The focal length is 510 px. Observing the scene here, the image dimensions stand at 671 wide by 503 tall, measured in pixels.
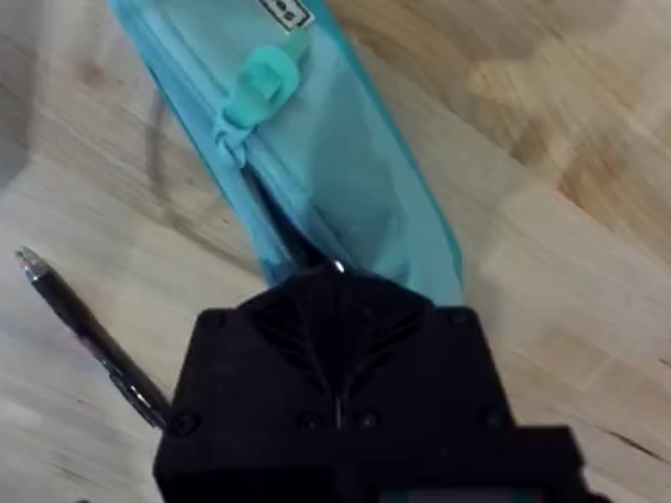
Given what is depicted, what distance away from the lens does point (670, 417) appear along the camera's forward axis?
34.6 centimetres

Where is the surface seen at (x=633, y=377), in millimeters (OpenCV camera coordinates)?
(192, 81, 330)

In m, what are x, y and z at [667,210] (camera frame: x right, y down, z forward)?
(0.183, -0.023, 0.282)

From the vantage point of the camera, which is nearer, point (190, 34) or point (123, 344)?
point (190, 34)

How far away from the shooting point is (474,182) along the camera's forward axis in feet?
0.893

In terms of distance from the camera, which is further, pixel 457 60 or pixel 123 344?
pixel 123 344

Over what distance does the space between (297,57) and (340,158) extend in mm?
41

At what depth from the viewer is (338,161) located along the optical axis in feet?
0.662

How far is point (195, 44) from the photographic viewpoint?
16.3 centimetres

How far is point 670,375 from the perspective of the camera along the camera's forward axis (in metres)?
0.331

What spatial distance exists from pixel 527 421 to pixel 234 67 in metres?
0.294

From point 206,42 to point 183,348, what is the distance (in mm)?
200

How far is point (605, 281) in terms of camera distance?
30.0cm

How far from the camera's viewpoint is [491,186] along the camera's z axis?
10.78 inches

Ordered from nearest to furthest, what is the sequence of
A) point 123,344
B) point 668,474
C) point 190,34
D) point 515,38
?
1. point 190,34
2. point 515,38
3. point 123,344
4. point 668,474

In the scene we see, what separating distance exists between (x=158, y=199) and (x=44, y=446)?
0.199 metres

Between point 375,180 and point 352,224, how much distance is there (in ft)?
0.069

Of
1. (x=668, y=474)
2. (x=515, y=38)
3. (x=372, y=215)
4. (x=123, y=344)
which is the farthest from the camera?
(x=668, y=474)

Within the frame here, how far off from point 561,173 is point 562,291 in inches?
2.87

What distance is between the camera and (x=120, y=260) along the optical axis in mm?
285

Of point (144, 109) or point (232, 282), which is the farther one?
point (232, 282)

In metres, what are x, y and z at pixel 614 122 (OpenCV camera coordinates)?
(0.143, -0.066, 0.261)

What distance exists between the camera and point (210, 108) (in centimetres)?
16.7
